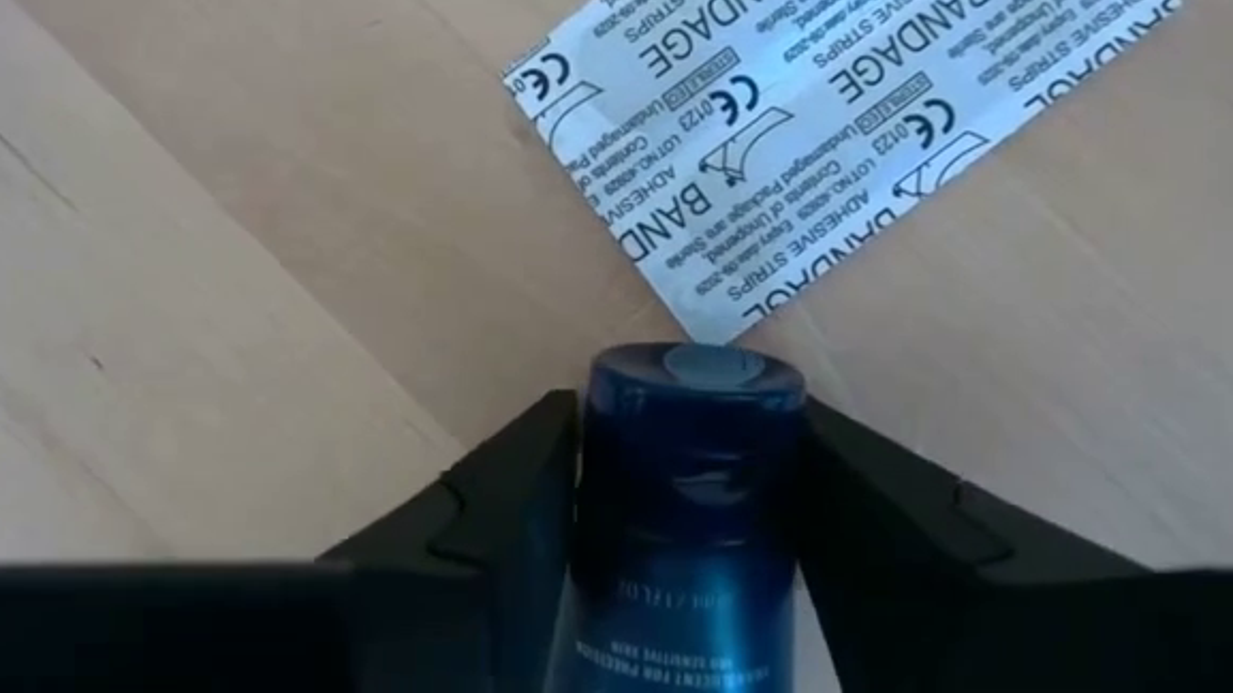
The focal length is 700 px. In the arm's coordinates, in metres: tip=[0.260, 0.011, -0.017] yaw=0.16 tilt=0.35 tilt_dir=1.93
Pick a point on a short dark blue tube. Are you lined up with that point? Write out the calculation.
Short dark blue tube: pixel (684, 544)
Going straight down, the gripper lands at: (685, 422)
Gap right in the picture ≈ 0.000 m
Gap up in the picture ≈ -0.010 m
Picture right, in the arm's axes = (cos(yaw), sin(yaw)) = (cos(0.16), sin(0.16)) = (0.987, 0.159)
Picture up, in the arm's axes = (-sin(yaw), cos(yaw)) = (-0.159, 0.987)
Move = gap right · picture right + gap up · picture up = 0.000 · (0.987, 0.159) + (-0.010) · (-0.159, 0.987) = (0.002, -0.010) m
Target = tip + move = (0.260, 0.011) + (0.002, -0.010) = (0.262, 0.001) m
Distance to move = √(0.002² + (-0.010)²) = 0.010 m
Lined up (within 0.02 m)? 0.010 < 0.02, so yes
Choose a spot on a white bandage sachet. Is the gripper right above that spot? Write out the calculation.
White bandage sachet: pixel (836, 97)
Going straight down, the gripper lands at: (685, 422)
Gap right in the picture ≈ 0.023 m
Gap up in the picture ≈ 0.051 m
Picture right, in the arm's axes = (cos(yaw), sin(yaw)) = (cos(0.16), sin(0.16)) = (0.987, 0.159)
Picture up, in the arm's axes = (-sin(yaw), cos(yaw)) = (-0.159, 0.987)
Move = gap right · picture right + gap up · picture up = 0.023 · (0.987, 0.159) + 0.051 · (-0.159, 0.987) = (0.015, 0.054) m
Target = tip + move = (0.260, 0.011) + (0.015, 0.054) = (0.275, 0.065) m
Distance to move = √(0.015² + 0.054²) = 0.056 m
Lined up (within 0.02 m)? 0.056 ≥ 0.02, so no
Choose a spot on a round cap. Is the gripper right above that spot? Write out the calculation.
Round cap: pixel (605, 484)
Going straight down, the gripper lands at: (685, 422)
Gap right in the picture ≈ -0.010 m
Gap up in the picture ≈ -0.004 m
Picture right, in the arm's axes = (cos(yaw), sin(yaw)) = (cos(0.16), sin(0.16)) = (0.987, 0.159)
Picture up, in the arm's axes = (-sin(yaw), cos(yaw)) = (-0.159, 0.987)
Move = gap right · picture right + gap up · picture up = -0.010 · (0.987, 0.159) + (-0.004) · (-0.159, 0.987) = (-0.009, -0.006) m
Target = tip + move = (0.260, 0.011) + (-0.009, -0.006) = (0.251, 0.005) m
Distance to move = √((-0.009)² + (-0.006)²) = 0.011 m
Lined up (within 0.02 m)? 0.011 < 0.02, so yes
